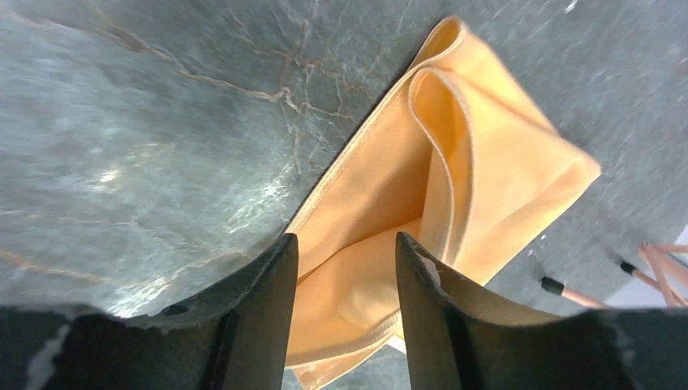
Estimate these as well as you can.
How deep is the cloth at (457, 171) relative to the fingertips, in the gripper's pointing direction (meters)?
0.034 m more.
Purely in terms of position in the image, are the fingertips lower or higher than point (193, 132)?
In the image, the fingertips appear lower than point (193, 132).
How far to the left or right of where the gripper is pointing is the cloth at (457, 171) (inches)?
Best guess: 2.1 in to the right.
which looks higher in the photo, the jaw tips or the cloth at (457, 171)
The cloth at (457, 171) is higher in the photo.
